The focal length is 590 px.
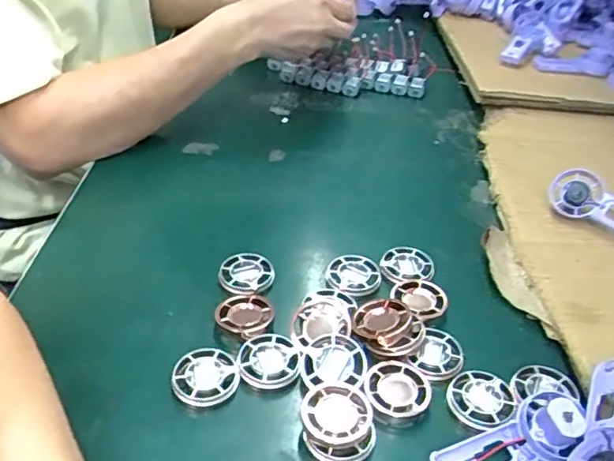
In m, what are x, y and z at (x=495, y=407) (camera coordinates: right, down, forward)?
(0.111, 0.104, 0.348)

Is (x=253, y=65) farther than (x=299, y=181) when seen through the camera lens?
Yes

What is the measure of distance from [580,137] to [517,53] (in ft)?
0.531

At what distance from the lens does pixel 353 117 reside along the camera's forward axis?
2.176 feet

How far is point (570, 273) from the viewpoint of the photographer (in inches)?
17.34

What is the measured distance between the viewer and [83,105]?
52.2 cm

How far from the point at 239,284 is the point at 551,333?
21.5cm

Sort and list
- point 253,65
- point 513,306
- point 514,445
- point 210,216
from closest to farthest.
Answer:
point 514,445 < point 513,306 < point 210,216 < point 253,65

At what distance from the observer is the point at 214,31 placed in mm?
576

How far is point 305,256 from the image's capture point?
46.4 centimetres

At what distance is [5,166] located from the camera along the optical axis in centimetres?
66.9

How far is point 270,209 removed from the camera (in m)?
0.521

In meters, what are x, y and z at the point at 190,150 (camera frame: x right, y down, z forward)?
(-0.116, -0.080, 0.587)

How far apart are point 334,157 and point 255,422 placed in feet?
1.001

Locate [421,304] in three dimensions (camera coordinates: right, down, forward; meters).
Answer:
(0.080, 0.052, 0.414)

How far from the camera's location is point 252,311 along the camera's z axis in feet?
1.315

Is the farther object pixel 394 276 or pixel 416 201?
pixel 416 201

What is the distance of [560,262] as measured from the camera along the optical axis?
450 millimetres

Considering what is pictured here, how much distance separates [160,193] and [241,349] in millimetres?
212

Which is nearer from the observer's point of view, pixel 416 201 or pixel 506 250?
pixel 506 250

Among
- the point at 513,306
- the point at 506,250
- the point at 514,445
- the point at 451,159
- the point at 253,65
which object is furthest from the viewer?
the point at 253,65

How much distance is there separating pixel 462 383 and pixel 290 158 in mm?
298

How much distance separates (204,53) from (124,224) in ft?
0.630
